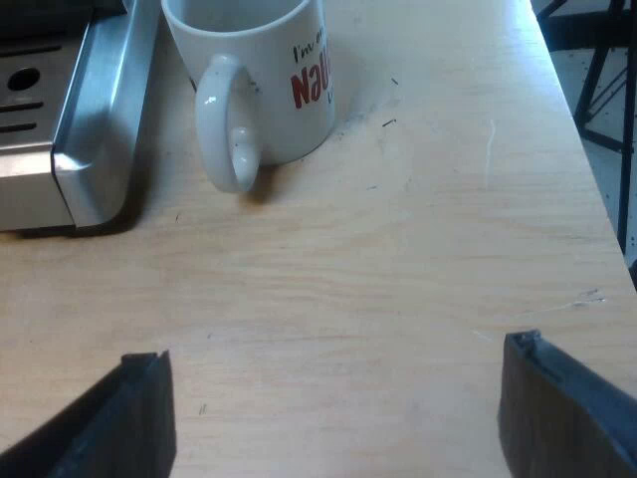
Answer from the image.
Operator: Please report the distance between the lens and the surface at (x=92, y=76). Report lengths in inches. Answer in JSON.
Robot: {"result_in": 13.7}
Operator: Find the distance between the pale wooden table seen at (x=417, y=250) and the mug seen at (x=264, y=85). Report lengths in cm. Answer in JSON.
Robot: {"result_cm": 11.8}
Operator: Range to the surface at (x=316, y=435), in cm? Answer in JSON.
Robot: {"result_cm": 27.5}
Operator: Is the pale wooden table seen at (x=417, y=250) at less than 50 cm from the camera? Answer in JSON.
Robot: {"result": true}
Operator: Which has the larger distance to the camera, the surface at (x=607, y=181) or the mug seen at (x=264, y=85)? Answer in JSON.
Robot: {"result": "surface at (x=607, y=181)"}
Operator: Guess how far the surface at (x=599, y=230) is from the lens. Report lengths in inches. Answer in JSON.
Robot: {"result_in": 12.5}
